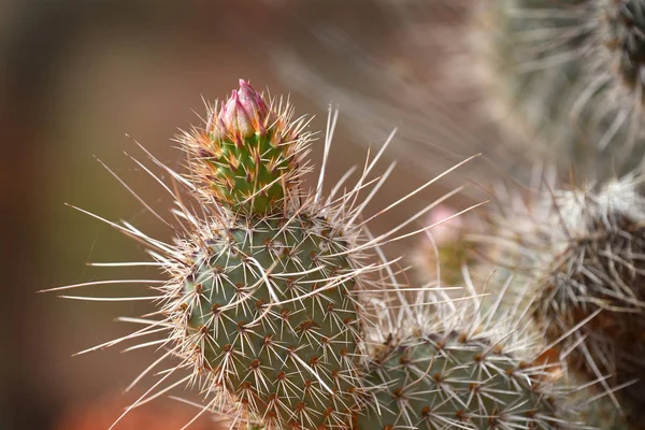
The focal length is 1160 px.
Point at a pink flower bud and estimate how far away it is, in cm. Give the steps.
Position in the image: (244, 113)
Edges: (234, 135), (253, 88)
Apparent span = sqrt((253 - 234)**2 + (135 - 88)**2) = 51 px
Physical span ~ 1.6 cm
Distance = focal length * physical span / apparent span = 1160 * 1.6 / 51 = 36.4 cm
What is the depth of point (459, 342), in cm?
41.9
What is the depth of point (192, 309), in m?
0.364
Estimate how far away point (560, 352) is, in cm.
49.2
